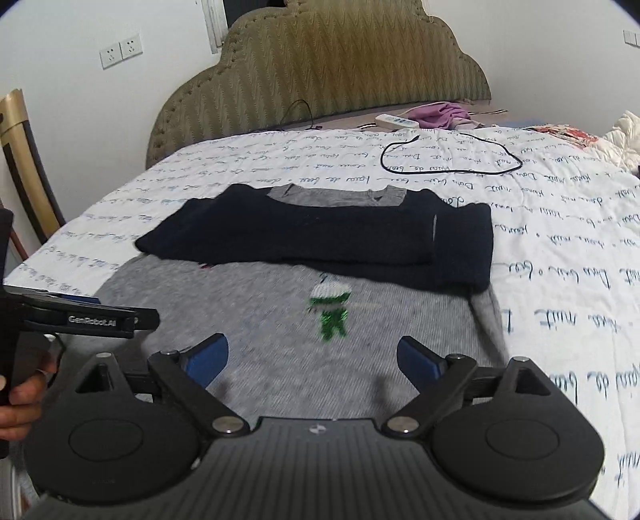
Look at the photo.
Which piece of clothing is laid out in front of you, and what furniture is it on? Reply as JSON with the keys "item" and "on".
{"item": "grey and navy sweater", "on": "bed"}
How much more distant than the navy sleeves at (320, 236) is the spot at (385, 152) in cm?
25.1 centimetres
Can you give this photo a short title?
Sweater Folding on a Bed
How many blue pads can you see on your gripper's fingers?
Two blue pads
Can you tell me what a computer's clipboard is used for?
It temporarily holds text, images or files that have been copied or cut so they can be pasted elsewhere.
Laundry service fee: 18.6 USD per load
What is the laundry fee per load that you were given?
The laundry fee is 18.6 USD per load.
